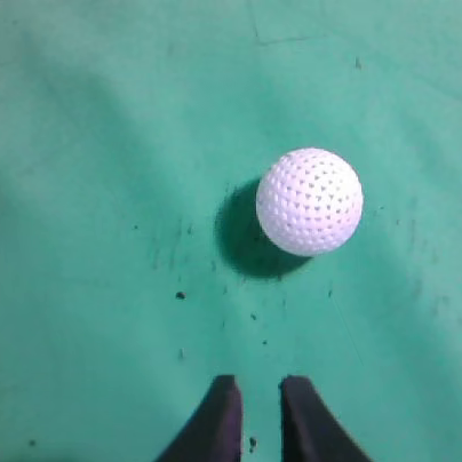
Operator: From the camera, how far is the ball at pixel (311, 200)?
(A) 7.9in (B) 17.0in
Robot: A
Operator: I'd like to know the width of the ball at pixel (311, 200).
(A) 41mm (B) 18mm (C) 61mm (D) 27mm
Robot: A
